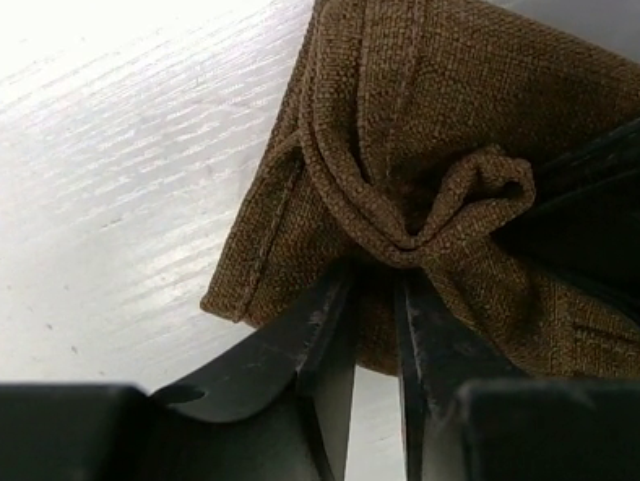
Distance from the spot at (78, 361) to the napkin at (428, 98)? Use a full sentence. -> The distance separating the napkin at (428, 98) and the spot at (78, 361) is roughly 11.3 centimeters.
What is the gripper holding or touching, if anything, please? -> The gripper appears to be touching a folded piece of brown fabric.
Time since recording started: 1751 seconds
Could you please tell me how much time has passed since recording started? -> 1751 seconds have passed since recording started.
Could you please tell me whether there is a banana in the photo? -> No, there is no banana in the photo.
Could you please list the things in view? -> There is a brown woven cloth, a pale surface with a faint grain, dark gripper fingers and a black object at the right edge.
